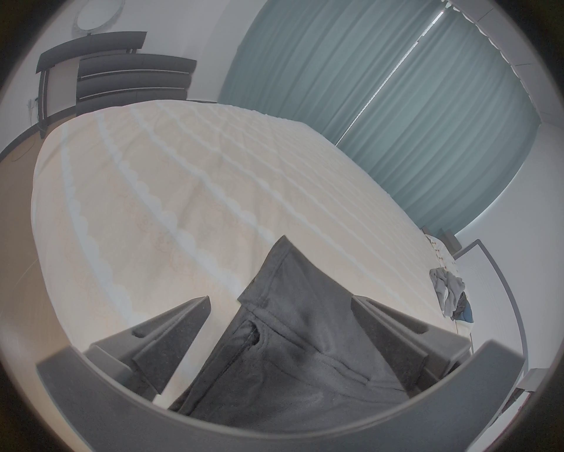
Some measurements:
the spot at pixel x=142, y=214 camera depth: 4.7 inches
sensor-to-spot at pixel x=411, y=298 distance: 11.3 inches
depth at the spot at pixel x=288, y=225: 8.8 inches
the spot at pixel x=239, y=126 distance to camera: 14.9 inches
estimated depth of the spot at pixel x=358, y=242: 11.8 inches
